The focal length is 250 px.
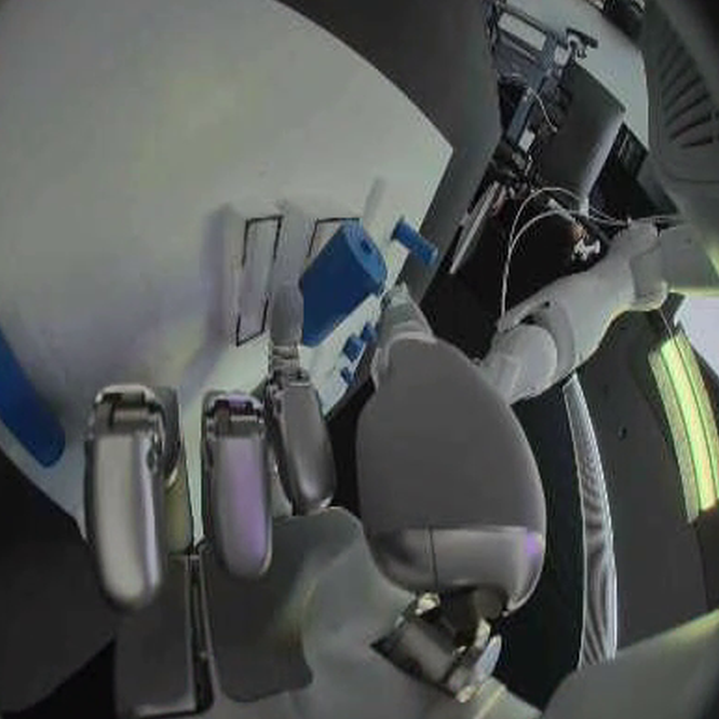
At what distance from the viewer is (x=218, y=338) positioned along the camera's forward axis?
0.375 ft

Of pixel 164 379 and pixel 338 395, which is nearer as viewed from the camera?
pixel 164 379

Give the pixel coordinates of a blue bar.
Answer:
(4, 405)

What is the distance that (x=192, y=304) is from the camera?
0.090 m

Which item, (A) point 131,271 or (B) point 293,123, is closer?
(A) point 131,271

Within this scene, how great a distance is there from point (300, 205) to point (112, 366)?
0.334ft

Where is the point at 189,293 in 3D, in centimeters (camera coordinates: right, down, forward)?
(-6.8, -2.2, 8.6)

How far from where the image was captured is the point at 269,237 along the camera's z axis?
0.306 feet

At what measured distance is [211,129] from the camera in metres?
0.059

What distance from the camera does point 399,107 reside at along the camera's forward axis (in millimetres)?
128

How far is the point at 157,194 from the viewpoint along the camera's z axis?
0.055m

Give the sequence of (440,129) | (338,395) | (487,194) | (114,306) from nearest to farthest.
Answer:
(114,306) < (440,129) < (338,395) < (487,194)

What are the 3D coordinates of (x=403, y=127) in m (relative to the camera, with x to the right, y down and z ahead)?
(0.033, -0.125, 0.143)

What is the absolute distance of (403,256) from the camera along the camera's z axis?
0.303 m

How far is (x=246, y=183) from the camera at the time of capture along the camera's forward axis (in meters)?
0.082

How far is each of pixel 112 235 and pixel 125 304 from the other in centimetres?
2.2
